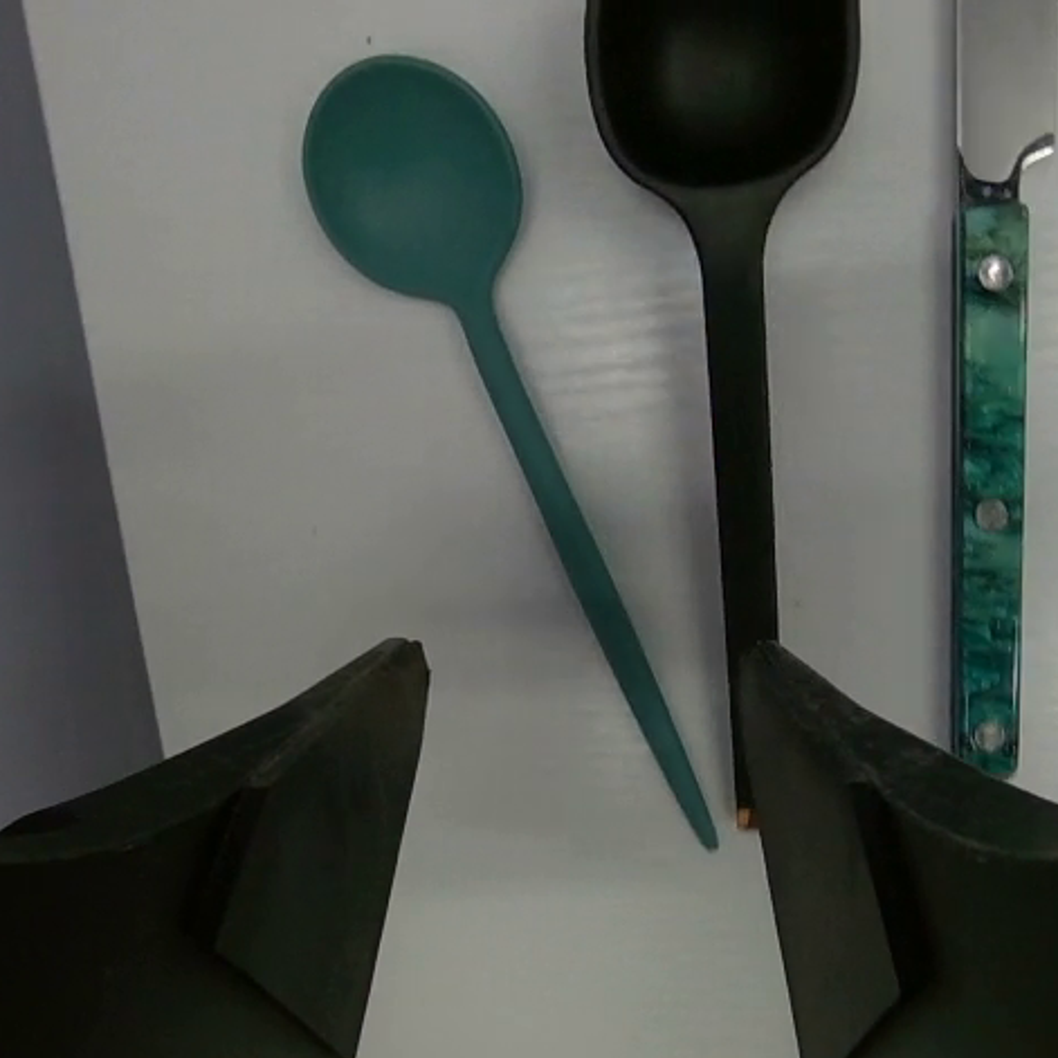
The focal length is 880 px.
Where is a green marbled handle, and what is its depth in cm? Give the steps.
Location: (991, 225)
Opposite edges: (956, 487), (1023, 488)
Apparent size = sqrt((1023 - 956)**2 + (488 - 487)**2) = 67 px
Physical size ~ 1.3 cm
Distance from the camera = focal length * physical size / apparent size = 880 * 1.3 / 67 = 17.1 cm
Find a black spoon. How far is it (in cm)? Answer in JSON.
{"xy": [722, 99], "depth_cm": 15.8}
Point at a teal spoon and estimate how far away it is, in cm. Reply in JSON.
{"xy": [412, 169], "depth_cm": 17.4}
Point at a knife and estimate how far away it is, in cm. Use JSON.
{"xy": [1005, 34], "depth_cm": 16.0}
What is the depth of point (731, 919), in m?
0.204
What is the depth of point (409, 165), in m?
0.174
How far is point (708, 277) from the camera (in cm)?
15.5
